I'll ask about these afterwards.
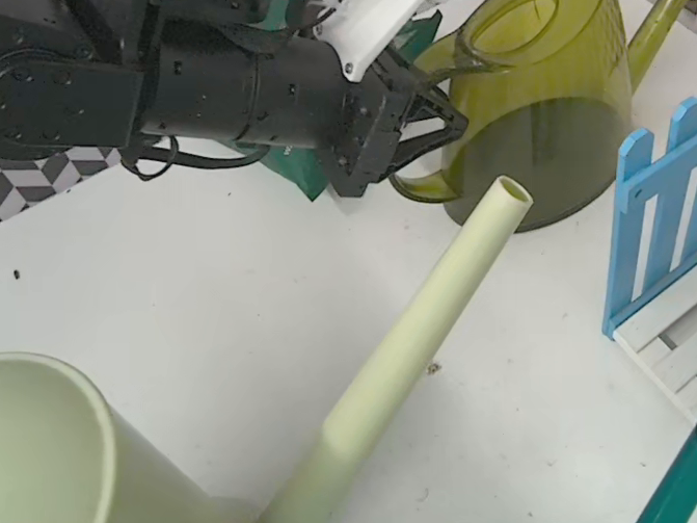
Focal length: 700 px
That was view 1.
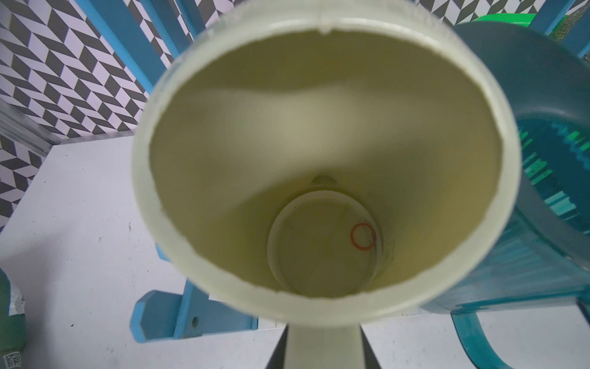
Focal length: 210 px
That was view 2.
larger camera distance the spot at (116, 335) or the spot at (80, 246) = the spot at (80, 246)
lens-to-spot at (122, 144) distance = 39.7 cm
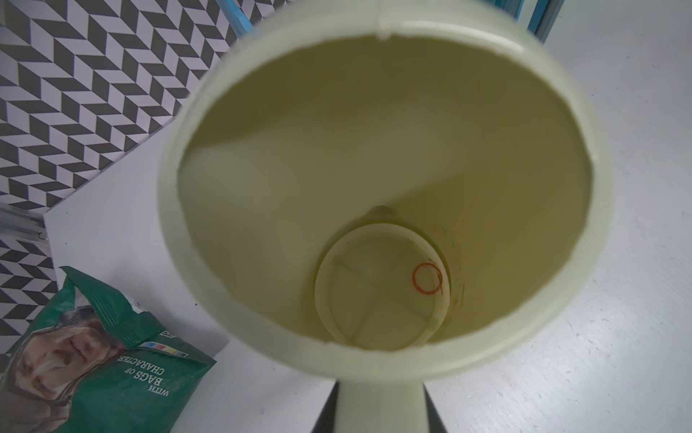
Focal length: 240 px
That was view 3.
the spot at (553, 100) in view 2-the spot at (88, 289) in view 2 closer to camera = the spot at (553, 100) in view 2
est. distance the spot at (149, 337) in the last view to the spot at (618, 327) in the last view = 46.2 cm
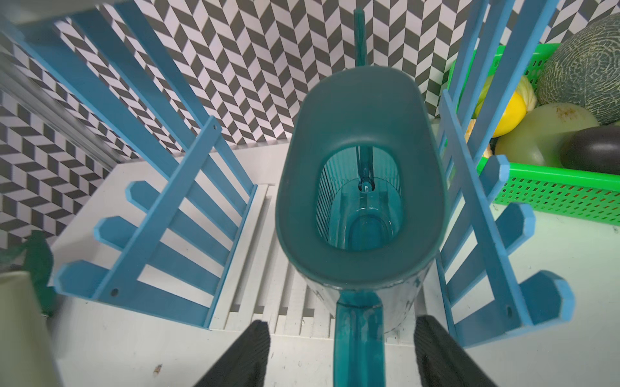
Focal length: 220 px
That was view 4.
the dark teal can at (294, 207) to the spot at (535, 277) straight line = 13.0 cm
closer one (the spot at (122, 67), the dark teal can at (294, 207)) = the dark teal can at (294, 207)
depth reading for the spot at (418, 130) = 13.2 cm
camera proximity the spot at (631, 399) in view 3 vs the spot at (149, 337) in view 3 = the spot at (631, 399) in view 3
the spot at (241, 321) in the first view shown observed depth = 52.0 cm
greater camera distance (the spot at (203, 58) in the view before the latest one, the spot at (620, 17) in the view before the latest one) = the spot at (203, 58) in the view before the latest one
